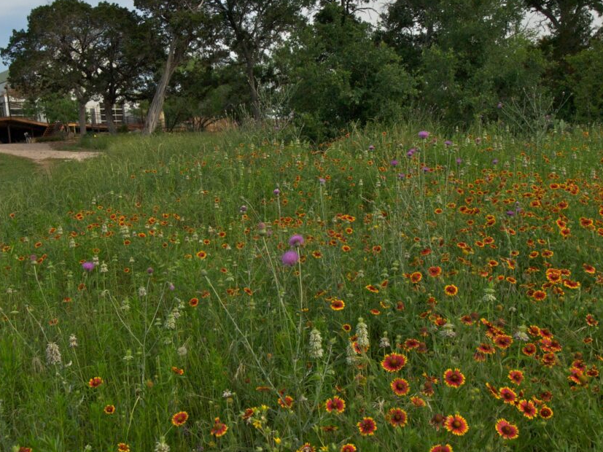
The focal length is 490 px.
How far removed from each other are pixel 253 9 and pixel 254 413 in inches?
825

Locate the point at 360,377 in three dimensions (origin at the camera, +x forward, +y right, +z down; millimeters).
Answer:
(1334, 157, 405)

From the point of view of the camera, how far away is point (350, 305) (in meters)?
1.91

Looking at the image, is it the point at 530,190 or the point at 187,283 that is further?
the point at 530,190

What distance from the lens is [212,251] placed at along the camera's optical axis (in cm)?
300

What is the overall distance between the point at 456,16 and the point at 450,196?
26.4ft

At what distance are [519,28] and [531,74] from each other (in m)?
1.11

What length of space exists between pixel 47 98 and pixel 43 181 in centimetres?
2464

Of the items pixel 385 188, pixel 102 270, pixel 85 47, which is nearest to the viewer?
pixel 102 270

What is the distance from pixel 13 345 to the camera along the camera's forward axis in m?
1.98

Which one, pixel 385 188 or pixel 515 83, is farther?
pixel 515 83

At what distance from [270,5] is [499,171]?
18064 mm

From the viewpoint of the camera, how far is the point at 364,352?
1275 mm

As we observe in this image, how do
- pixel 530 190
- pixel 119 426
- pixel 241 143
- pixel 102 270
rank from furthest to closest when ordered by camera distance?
pixel 241 143
pixel 530 190
pixel 102 270
pixel 119 426

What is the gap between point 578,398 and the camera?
1347mm

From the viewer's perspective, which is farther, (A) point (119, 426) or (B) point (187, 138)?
(B) point (187, 138)

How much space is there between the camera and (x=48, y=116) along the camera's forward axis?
34.1 metres

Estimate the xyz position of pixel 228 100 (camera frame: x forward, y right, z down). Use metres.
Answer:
(26.33, -3.93, -6.77)

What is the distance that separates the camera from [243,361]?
69.0 inches

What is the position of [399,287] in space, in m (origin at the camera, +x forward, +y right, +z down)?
(1.86, 0.36, 0.23)

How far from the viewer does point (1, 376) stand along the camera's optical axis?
5.87ft

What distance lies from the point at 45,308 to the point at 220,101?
26.1m

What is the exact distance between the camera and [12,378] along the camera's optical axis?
5.90ft
